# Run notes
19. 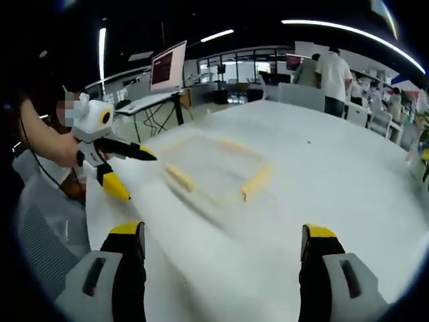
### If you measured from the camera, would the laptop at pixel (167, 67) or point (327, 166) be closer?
Closer: point (327, 166)

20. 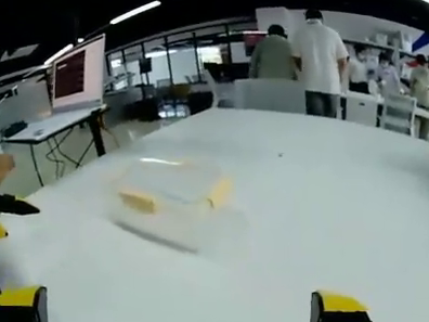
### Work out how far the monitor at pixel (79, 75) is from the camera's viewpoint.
That's 659 mm.

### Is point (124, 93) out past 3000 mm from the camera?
Yes

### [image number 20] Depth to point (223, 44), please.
It's roughly 4743 mm from the lens.

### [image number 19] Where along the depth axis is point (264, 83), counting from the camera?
2230 mm from the camera.

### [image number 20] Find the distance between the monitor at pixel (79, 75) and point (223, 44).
Somewhere around 4764 mm.

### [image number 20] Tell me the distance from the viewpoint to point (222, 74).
4912 mm.

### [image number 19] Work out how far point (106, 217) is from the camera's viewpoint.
The camera is 204 mm from point (106, 217).

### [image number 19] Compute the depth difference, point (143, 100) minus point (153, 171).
It's 219 mm farther away.

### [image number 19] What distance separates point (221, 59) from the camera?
Estimated at 4319 mm.

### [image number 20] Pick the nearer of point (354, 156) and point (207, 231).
Should be point (207, 231).

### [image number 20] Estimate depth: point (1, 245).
Roughly 264 mm.

